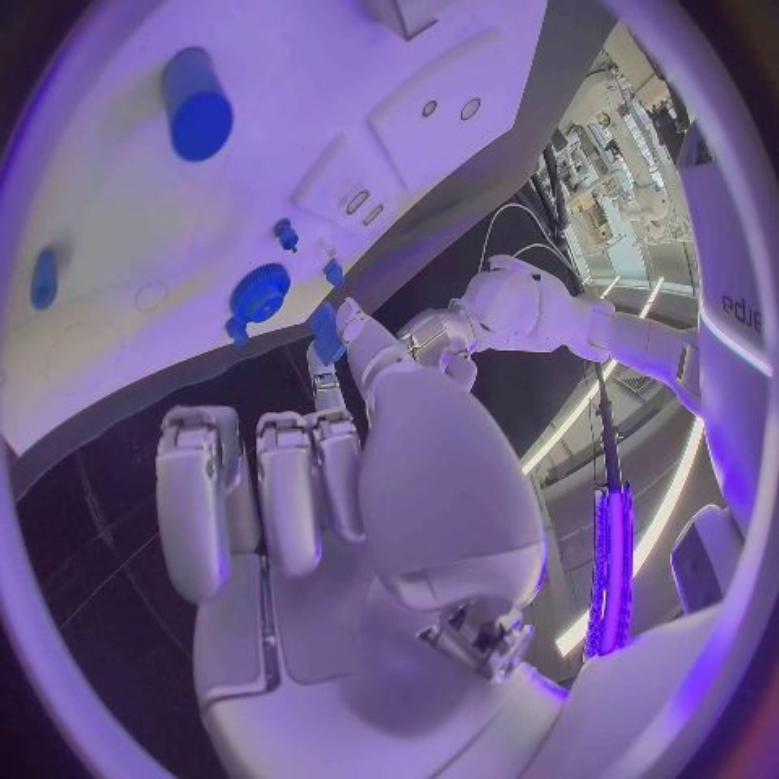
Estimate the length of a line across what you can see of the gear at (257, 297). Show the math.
Actual size ≈ 5.9 cm
Endpoints: (235, 320), (285, 270)
Size in pixels = √((285 − 235)² + (320 − 270)²) = 71 px
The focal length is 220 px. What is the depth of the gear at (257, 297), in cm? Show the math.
Depth = focal length × actual size ÷ size in pixels = 220 × 5.9 ÷ 71 = 18.3 cm
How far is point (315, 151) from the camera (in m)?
0.10
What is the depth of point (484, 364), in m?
1.04
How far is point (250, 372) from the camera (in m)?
0.70
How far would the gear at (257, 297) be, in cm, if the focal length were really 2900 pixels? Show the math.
Depth = focal length × actual size ÷ size in pixels = 2900 × 5.9 ÷ 71 = 241.0 cm
